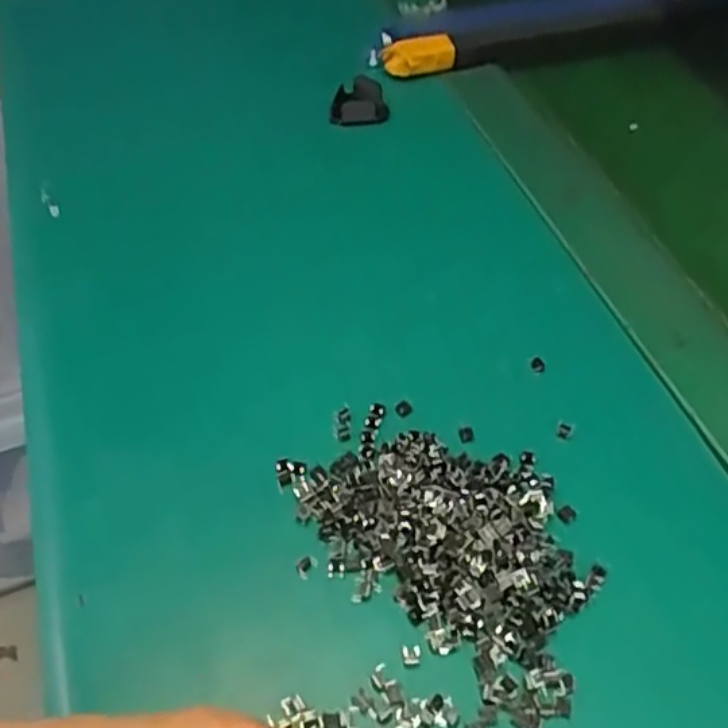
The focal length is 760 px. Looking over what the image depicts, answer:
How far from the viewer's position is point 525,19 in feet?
1.915

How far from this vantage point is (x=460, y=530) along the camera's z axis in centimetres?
31.0

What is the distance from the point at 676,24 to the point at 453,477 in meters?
0.486

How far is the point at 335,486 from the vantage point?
0.332 meters

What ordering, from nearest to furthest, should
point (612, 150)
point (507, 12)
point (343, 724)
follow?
point (343, 724)
point (612, 150)
point (507, 12)

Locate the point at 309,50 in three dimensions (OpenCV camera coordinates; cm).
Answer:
(-6.2, -35.3, 85.2)

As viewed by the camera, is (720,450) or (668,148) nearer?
(720,450)

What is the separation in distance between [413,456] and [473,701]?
103mm

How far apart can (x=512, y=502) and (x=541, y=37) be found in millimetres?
414

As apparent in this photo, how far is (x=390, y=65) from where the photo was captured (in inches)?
21.42

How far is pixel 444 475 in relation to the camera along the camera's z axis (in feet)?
1.079

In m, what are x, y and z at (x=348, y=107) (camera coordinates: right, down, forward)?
(-0.011, -0.175, 0.514)

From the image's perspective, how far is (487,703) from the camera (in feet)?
0.919

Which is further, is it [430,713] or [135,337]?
[135,337]

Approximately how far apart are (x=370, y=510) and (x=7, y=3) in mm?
637

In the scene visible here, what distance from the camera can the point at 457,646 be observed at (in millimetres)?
292

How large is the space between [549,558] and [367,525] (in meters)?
0.076

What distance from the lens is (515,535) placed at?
0.313m

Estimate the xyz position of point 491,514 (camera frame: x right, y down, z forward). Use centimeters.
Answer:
(5.3, 6.3, 31.5)

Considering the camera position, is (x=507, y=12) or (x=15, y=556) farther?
(x=15, y=556)

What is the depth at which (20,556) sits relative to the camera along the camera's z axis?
3.401 ft

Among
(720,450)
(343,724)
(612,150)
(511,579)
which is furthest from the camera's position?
(612,150)

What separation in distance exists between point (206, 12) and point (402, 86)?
289 millimetres
